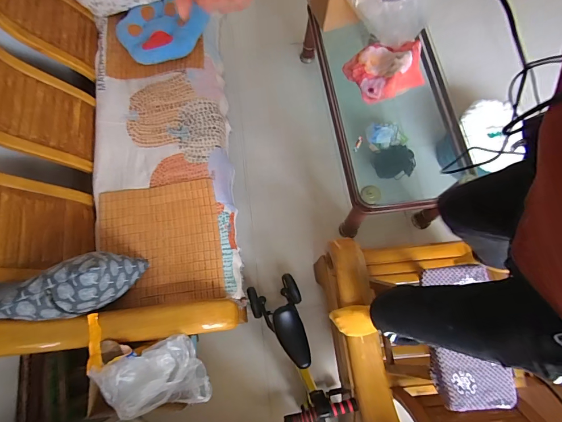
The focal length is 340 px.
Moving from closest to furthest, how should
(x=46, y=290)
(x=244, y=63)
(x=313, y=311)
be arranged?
(x=46, y=290) → (x=313, y=311) → (x=244, y=63)

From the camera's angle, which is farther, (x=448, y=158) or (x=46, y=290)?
(x=448, y=158)

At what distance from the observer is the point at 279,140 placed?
2006 mm

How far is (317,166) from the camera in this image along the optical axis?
2.004m

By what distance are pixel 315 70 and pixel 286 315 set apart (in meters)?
1.490

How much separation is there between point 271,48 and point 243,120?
44.4cm

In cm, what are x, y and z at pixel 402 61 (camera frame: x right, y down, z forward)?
(45.9, -57.0, 138.4)

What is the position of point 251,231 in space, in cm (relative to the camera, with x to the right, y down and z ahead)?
(-15.3, 10.3, 168.9)

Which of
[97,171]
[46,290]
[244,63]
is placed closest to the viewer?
[46,290]

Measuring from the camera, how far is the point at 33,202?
1126 millimetres

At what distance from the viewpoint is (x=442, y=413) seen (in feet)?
3.499

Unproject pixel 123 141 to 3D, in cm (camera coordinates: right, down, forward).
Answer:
(-67.1, -29.2, 140.6)

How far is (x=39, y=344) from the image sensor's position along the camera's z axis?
956mm

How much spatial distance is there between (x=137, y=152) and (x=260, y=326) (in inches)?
37.36

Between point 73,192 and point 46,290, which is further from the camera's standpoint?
point 73,192

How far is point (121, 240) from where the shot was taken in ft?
4.132

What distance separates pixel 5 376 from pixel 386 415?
4.200 ft

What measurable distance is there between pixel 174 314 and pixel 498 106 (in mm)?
1630

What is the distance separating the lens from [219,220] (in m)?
1.323

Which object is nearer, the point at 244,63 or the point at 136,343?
the point at 136,343

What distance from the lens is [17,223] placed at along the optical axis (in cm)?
106.5

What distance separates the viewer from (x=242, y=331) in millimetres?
1552

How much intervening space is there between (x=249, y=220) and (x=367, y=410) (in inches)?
39.66
